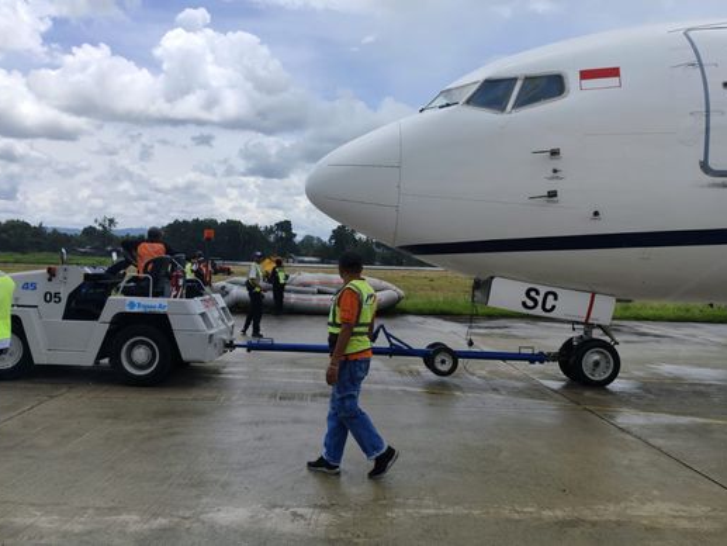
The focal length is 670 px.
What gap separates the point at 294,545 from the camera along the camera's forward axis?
12.1 feet

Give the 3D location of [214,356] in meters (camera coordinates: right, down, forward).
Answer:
(-1.78, 1.00, 7.88)

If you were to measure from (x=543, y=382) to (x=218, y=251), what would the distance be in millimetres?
30728

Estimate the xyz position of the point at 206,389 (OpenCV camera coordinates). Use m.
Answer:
(-1.85, 1.36, 7.76)

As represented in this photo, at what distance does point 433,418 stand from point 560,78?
408cm

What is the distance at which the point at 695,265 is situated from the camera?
7.64 m

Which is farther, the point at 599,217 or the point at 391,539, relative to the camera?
the point at 599,217

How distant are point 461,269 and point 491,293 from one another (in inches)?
18.0

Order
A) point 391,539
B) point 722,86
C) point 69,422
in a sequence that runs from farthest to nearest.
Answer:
1. point 722,86
2. point 69,422
3. point 391,539

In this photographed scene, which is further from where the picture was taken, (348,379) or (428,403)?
(428,403)

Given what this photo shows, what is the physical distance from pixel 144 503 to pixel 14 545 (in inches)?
32.4

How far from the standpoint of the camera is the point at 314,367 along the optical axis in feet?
31.2

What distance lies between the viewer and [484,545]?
3790 mm

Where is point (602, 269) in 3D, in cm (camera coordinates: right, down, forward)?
(275, -4, 777)

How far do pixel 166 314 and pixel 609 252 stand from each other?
16.8 ft

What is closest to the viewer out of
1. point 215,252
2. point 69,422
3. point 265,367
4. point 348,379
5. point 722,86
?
point 348,379

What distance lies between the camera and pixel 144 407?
22.1 ft

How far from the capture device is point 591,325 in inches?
335

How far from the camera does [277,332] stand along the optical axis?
13563 mm

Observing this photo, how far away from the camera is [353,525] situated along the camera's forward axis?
158 inches

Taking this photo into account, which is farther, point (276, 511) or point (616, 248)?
point (616, 248)

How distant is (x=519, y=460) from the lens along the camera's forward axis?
543cm

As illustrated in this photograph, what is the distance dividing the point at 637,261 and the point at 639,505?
3.76m
